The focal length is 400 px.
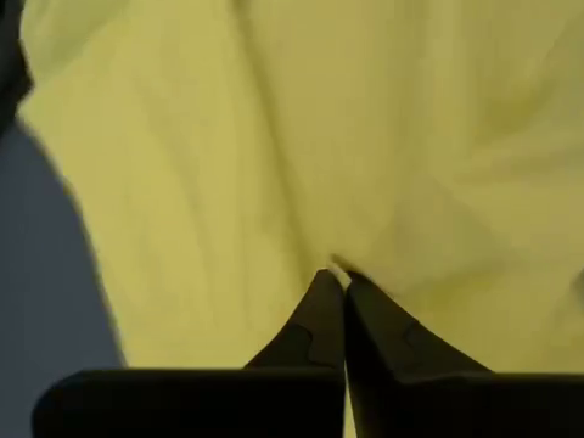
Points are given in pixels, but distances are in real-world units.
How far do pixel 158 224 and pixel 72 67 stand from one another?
106mm

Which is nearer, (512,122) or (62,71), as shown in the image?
(512,122)

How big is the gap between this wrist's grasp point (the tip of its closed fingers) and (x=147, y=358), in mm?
164

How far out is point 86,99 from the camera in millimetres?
232

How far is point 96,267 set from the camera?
25.8cm

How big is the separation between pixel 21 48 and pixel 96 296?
165mm

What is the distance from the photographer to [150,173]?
0.22 metres

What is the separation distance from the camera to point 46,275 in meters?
0.28

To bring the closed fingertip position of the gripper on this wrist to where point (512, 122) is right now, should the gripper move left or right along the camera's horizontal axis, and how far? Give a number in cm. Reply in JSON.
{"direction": "right", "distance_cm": 7.0}

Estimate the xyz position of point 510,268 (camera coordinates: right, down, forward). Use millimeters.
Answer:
(82, 19, 147)

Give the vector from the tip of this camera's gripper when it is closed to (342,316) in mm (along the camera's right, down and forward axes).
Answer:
(-2, 0, -31)

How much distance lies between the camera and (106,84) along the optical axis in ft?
0.75

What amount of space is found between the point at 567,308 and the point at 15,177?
338mm

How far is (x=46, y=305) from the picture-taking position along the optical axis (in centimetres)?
27.7

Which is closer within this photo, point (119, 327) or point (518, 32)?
point (518, 32)

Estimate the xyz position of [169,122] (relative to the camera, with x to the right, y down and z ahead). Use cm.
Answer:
(-6.7, -5.3, 21.7)

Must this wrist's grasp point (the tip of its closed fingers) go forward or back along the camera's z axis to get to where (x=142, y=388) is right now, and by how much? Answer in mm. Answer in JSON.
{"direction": "back", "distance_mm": 74}

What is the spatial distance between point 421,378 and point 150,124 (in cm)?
20.8

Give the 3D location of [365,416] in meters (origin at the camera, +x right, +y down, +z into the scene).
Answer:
(0.014, 0.039, 0.076)

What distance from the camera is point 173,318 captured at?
222 mm

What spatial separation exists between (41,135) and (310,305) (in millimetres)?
235

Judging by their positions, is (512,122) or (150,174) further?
(150,174)

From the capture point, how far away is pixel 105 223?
235 mm

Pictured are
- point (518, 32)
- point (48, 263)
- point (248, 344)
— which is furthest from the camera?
point (48, 263)

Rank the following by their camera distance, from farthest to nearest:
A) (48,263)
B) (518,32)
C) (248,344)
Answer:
(48,263) → (248,344) → (518,32)

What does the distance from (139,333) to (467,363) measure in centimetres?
21.0

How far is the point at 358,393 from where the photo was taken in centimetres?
8.1
